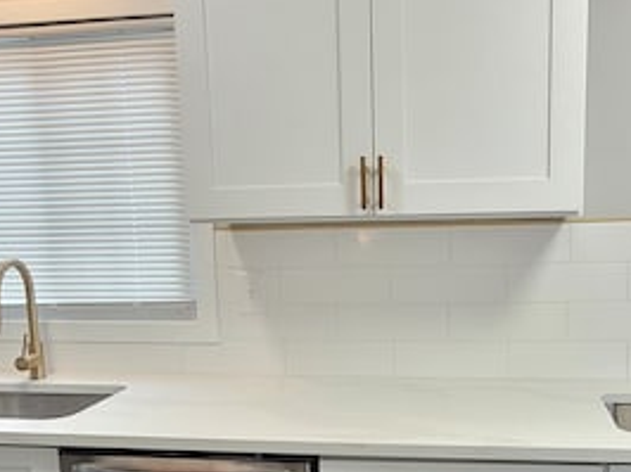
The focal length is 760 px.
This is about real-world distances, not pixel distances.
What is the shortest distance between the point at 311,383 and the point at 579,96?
1069 mm

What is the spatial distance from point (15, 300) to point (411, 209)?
1434 mm

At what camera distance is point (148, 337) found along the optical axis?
2406 millimetres

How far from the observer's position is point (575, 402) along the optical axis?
188cm

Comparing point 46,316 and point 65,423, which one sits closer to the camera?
point 65,423

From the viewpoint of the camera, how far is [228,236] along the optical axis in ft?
7.66

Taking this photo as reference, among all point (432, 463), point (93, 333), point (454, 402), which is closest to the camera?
point (432, 463)

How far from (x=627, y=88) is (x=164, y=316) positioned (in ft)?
5.08

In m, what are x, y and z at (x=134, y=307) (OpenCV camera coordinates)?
(-0.59, 0.24, 2.49)

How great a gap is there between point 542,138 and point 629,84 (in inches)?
19.2

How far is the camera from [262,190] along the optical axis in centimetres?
193

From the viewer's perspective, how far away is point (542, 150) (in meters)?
1.79

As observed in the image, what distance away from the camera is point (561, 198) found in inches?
70.4

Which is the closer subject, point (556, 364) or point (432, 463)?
point (432, 463)

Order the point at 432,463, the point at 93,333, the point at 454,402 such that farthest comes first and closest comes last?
the point at 93,333
the point at 454,402
the point at 432,463

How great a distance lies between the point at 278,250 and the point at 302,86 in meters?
0.58

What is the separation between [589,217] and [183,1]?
4.02ft

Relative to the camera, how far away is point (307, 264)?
89.9 inches

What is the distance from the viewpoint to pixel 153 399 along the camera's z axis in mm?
2061

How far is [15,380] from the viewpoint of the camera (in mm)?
2398

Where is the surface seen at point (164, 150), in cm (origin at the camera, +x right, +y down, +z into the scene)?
(-47, -26, 244)

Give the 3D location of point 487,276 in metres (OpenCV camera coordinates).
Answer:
(0.50, 0.12, 2.17)
